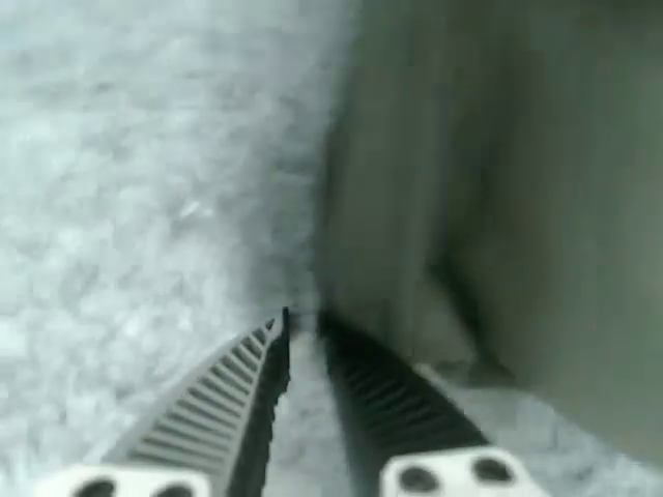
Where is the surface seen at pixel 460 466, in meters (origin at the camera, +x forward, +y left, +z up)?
(0.073, -0.021, -0.034)

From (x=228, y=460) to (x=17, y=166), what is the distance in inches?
3.12

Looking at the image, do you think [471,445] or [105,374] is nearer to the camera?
[471,445]

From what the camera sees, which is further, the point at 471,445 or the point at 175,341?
the point at 175,341

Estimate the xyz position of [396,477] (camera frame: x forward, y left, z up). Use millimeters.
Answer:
(72, -11, -35)

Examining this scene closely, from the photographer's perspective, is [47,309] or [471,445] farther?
[47,309]

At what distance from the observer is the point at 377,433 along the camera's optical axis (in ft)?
0.283

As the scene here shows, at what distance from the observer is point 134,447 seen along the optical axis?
0.081 metres

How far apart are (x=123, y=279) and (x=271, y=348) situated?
4.2 cm

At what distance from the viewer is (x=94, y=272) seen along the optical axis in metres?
0.117

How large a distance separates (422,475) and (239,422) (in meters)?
0.034

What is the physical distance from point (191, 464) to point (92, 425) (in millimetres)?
66

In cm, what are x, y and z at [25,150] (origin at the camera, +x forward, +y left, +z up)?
(10.5, 6.5, 2.1)

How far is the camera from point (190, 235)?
0.391 feet

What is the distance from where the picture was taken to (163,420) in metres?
0.087

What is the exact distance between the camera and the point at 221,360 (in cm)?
10.3

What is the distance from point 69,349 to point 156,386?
2.4 centimetres

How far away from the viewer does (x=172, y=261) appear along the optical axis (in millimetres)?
120

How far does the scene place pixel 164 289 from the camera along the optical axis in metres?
0.122

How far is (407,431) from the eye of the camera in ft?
0.283
